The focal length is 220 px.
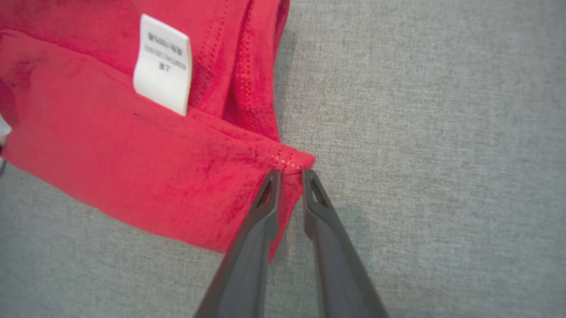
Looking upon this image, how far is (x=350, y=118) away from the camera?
0.366 feet

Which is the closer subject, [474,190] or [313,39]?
[474,190]

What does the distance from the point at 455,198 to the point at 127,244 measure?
17.1 cm

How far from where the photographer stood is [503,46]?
0.11m

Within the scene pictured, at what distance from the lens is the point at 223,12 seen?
0.09 metres

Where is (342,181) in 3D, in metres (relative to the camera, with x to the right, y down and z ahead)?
(0.029, 0.011, 0.108)

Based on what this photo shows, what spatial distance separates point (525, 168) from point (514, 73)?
51 millimetres

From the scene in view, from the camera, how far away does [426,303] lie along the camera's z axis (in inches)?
3.85

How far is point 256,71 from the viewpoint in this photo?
91 mm

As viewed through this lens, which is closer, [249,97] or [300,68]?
[249,97]

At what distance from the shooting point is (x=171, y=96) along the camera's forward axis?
0.301 feet

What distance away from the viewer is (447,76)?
4.35 inches

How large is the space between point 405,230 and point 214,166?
0.10 meters

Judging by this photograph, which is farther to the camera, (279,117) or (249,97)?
(279,117)

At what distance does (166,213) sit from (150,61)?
0.07 m

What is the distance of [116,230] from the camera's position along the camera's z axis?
4.70 inches

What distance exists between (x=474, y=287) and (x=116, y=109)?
19.1 centimetres

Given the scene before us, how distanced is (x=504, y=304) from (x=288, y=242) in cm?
10.5

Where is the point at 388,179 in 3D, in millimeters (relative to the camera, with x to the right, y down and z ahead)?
(51, 10, 105)

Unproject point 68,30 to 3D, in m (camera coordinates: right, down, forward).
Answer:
(-0.119, -0.072, 0.114)

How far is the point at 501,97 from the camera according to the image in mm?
106
